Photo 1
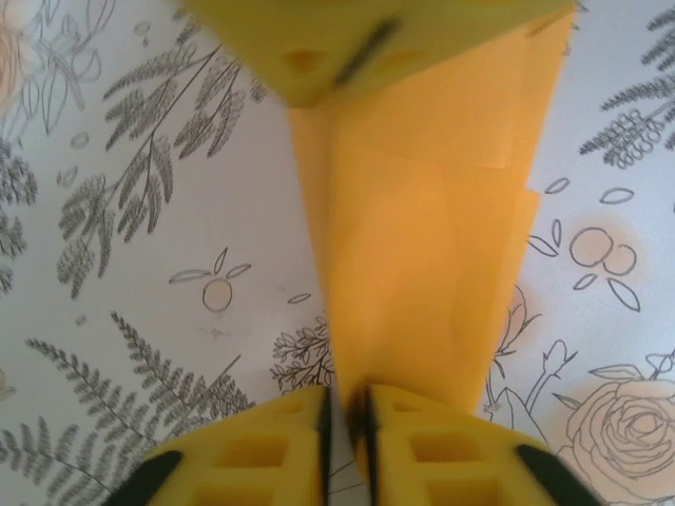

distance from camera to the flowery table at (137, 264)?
It's roughly 0.108 metres from the lens.
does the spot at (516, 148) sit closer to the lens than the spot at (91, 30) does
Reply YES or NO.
YES.
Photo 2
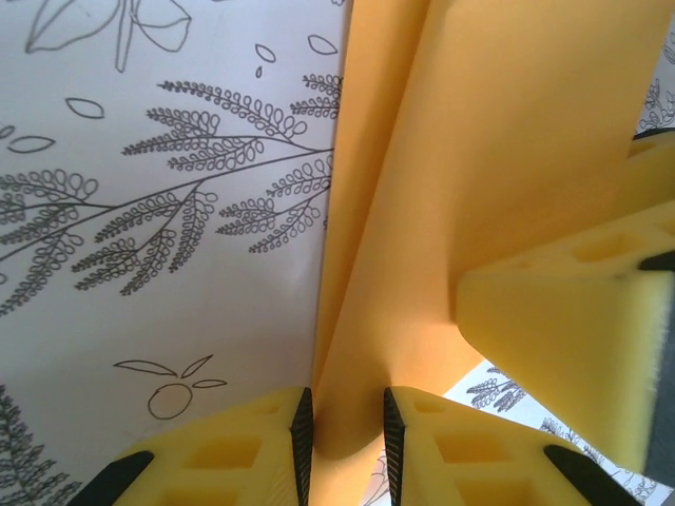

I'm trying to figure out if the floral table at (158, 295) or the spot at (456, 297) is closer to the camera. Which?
Pretty sure it's the floral table at (158, 295).
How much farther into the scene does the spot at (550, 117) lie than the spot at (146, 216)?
Close to 0.029 metres.
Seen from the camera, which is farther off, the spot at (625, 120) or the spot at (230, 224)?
The spot at (625, 120), it's more distant.
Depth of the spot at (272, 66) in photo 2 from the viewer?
The depth is 0.084 metres.
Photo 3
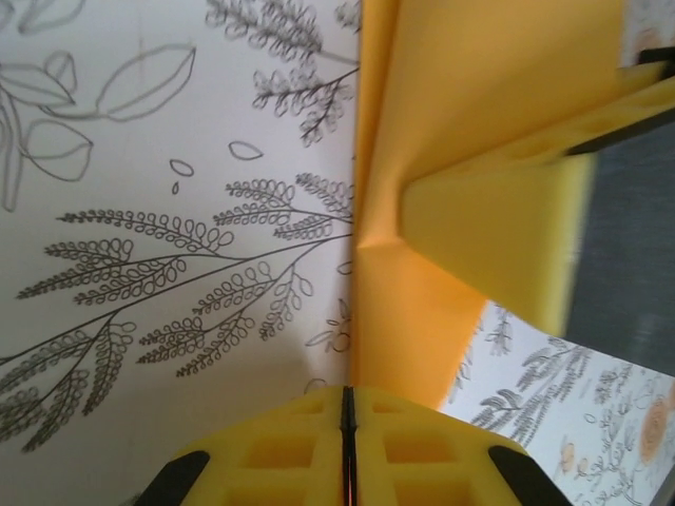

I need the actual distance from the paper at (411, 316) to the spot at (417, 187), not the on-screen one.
Somewhere around 0.033 metres.
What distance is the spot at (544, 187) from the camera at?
It's about 0.067 metres away.
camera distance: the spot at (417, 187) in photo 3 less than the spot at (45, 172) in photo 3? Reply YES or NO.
NO.
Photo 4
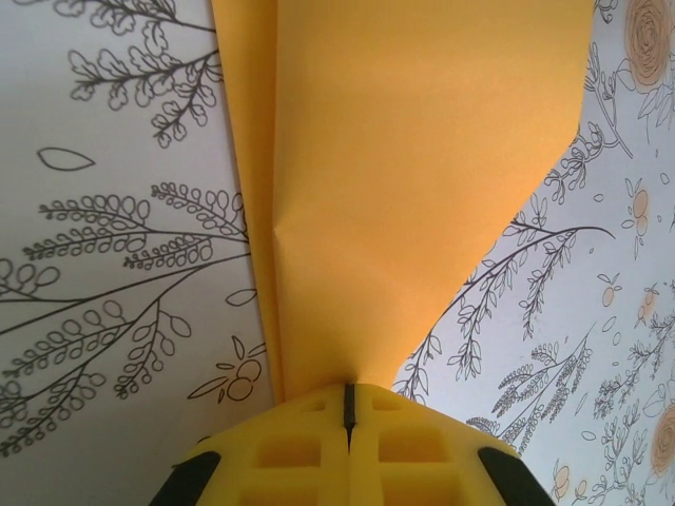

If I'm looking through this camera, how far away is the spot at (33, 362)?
Roughly 0.063 metres.
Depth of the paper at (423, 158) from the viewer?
Maybe 0.080 metres.
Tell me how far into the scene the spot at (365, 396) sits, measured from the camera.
Roughly 0.083 metres.
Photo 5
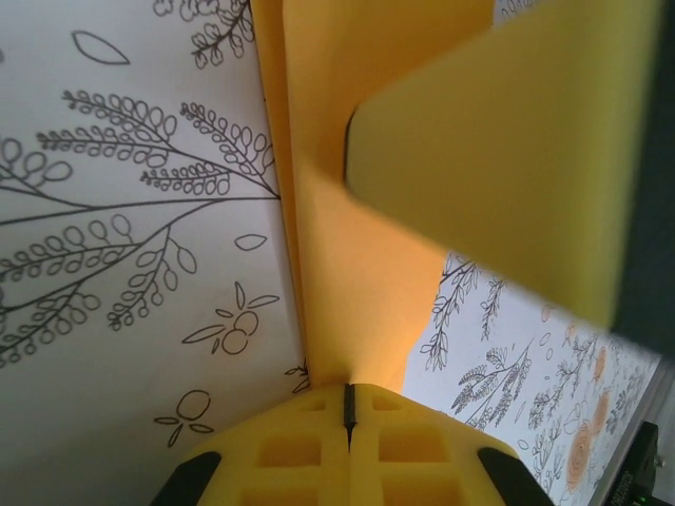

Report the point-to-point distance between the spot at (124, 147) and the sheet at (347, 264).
~0.047 metres
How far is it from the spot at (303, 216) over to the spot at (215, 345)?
I get 0.029 metres.
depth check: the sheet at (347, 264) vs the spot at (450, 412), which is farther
Probably the spot at (450, 412).
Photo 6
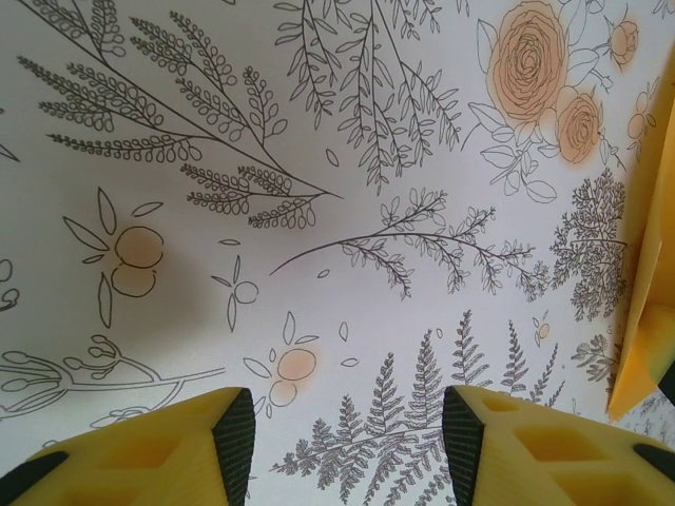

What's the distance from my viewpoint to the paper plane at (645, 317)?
Looks like 0.234 metres.
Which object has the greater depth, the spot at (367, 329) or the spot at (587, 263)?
The spot at (587, 263).
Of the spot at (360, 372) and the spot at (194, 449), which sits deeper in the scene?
That's the spot at (360, 372).
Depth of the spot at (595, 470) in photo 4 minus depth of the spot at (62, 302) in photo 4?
It's 0.111 metres deeper.
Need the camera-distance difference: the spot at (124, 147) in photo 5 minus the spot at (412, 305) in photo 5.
Around -0.044 metres, I think.
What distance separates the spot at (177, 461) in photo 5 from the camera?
Depth: 0.071 metres.
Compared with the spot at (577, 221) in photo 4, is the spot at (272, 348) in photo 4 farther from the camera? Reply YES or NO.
NO.
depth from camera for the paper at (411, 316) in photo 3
About 0.105 metres.
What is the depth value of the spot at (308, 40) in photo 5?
The depth is 0.075 metres.
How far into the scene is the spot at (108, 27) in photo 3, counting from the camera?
It's roughly 0.068 metres from the lens.
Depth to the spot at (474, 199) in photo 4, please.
The depth is 0.088 metres.
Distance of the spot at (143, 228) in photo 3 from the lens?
0.074 metres or so.
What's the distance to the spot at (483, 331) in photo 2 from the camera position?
0.091 metres or so.
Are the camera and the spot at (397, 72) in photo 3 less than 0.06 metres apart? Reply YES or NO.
NO.
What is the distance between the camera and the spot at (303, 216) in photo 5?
0.081 metres or so.
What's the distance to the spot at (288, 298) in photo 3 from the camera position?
0.093 metres.
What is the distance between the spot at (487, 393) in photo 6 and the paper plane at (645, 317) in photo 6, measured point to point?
About 0.210 metres.
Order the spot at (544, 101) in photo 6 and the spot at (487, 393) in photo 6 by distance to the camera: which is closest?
Should be the spot at (487, 393) in photo 6.
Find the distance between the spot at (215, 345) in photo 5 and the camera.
It's about 0.074 metres away.
